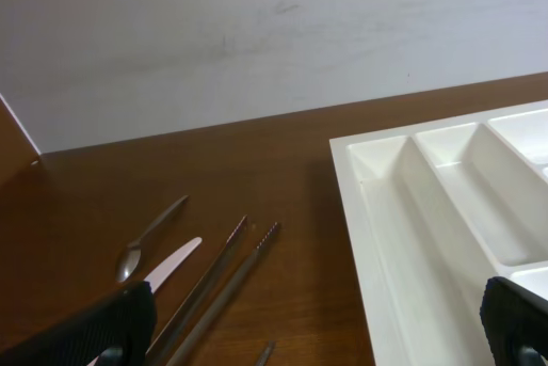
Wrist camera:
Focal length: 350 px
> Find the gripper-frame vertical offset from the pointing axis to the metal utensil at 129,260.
Down: 16.5 cm
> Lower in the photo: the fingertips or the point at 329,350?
The point at 329,350
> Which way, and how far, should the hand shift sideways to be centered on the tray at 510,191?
Right: 19.1 cm
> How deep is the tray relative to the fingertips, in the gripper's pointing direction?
Roughly 23.6 cm
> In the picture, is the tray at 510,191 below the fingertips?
No
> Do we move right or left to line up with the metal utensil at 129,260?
Left
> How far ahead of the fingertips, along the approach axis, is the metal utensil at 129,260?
Roughly 21.0 cm
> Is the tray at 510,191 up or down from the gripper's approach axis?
Down
